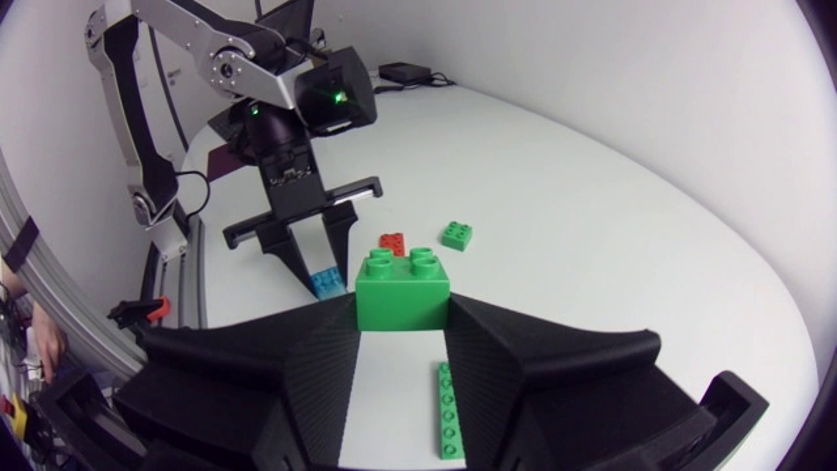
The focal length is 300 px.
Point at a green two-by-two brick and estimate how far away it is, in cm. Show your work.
Location: (403, 291)
Endpoints: (355, 289), (449, 289)
Size in the image = 449 - 355 = 94 px
Actual size ~ 3.2 cm
Depth = focal length * actual size / size in the image = 300 * 3.2 / 94 = 10.2 cm
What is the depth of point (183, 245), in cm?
37.5
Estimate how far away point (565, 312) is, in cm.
29.4
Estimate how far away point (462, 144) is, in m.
0.62
